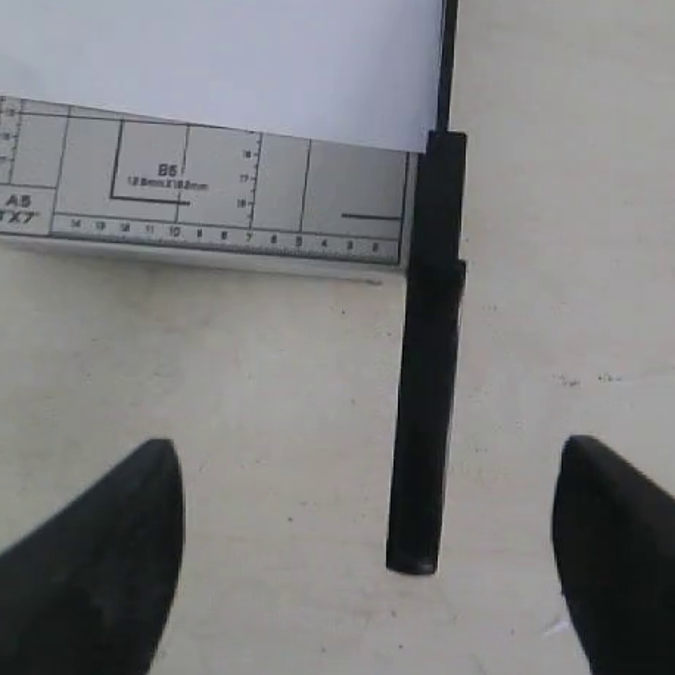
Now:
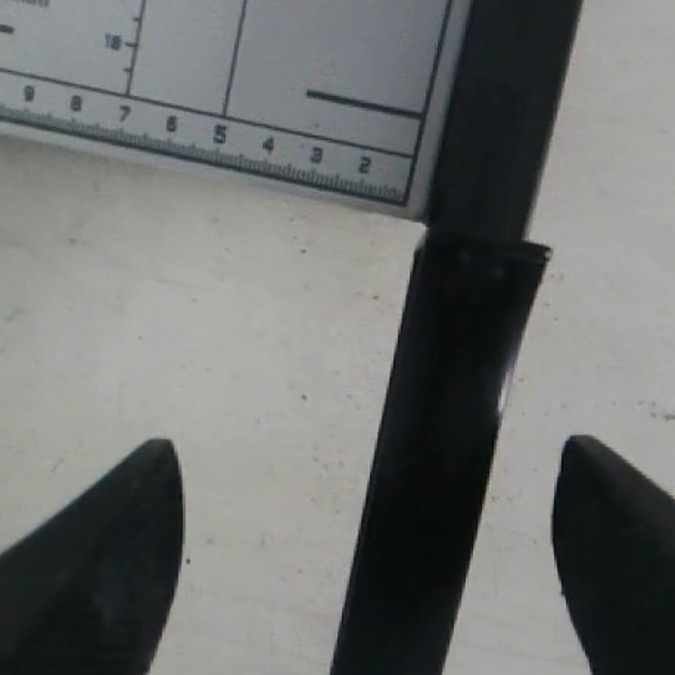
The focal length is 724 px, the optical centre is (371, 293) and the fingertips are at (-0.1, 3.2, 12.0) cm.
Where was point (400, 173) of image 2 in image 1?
[393, 248]
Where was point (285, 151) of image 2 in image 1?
[333, 245]
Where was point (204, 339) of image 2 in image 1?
[289, 373]
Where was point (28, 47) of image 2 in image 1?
[198, 211]
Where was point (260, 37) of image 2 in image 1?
[315, 191]
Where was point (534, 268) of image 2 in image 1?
[460, 272]
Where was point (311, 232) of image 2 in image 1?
[347, 300]
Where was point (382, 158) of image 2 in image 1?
[384, 242]
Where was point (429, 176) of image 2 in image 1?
[409, 248]
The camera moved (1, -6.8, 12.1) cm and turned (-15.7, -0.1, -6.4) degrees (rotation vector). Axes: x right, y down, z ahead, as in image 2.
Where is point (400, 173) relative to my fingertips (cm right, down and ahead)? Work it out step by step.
In image 1: (393, 248)
Lens distortion: small
With the camera's turn undone = (393, 248) rotated by (15.7, 0.1, 6.4) degrees = (412, 44)
Disparity in y = 44 - 173 = -129 px
Pixels from centre = 44 - 293 = -249 px
Depth = (focal length * move down - pixels from centre * move ahead) / disparity = (724 * (-6.8) - (-249) * 12.1) / (-129) = (-4923.2 - (-3012.9)) / (-129) = -1910.3 / (-129) = 14.8 cm
Right of the camera = (x - centre x) * depth / focal length = (400 - 371) * 14.8 / 724 = 0.6 cm
Down from the camera = (y - centre y) * depth / focal length = (173 - 293) * 14.8 / 724 = -2.5 cm
Offset = (right, down, depth) - fingertips = (0.6, -2.5, 14.8) - (-0.1, 3.2, 12.0) = (0.7, -5.7, 2.8) cm
Between the fingers? no
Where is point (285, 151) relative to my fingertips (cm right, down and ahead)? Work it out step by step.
In image 1: (333, 245)
Lens distortion: small
With the camera's turn undone = (333, 245) rotated by (15.7, 0.1, 6.4) degrees = (350, 33)
Disparity in y = 33 - 151 = -118 px
Pixels from centre = 33 - 293 = -260 px
Depth = (focal length * move down - pixels from centre * move ahead) / disparity = (724 * (-6.8) - (-260) * 12.1) / (-118) = (-4923.2 - (-3146)) / (-118) = -1777.2 / (-118) = 15.1 cm
Right of the camera = (x - centre x) * depth / focal length = (285 - 371) * 15.1 / 724 = -1.8 cm
Down from the camera = (y - centre y) * depth / focal length = (151 - 293) * 15.1 / 724 = -3.0 cm
Offset = (right, down, depth) - fingertips = (-1.8, -3.0, 15.1) - (-0.1, 3.2, 12.0) = (-1.7, -6.2, 3.1) cm
Between the fingers? no
